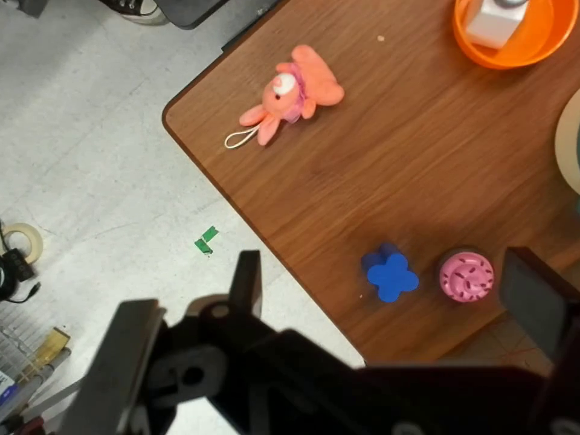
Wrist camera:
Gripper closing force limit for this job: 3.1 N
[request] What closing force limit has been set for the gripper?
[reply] 3.1 N
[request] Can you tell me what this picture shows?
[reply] A view past a dark gripper of a brown wood-grain table holding a pinkish-orange plush toy, a blue flower-like object, a round pink-topped item and an orange bowl, with a pale floor beside it.
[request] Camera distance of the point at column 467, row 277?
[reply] The range from the camera to the point at column 467, row 277 is 13.9 inches.
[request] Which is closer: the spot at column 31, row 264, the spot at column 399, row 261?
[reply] For the spot at column 31, row 264 versus the spot at column 399, row 261, closer to the camera is the spot at column 399, row 261.
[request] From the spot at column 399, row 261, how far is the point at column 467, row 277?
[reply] The real-world distance between the spot at column 399, row 261 and the point at column 467, row 277 is approximately 2.2 inches.
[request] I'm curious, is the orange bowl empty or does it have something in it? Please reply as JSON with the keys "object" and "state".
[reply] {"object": "orange bowl", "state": "has something in it"}
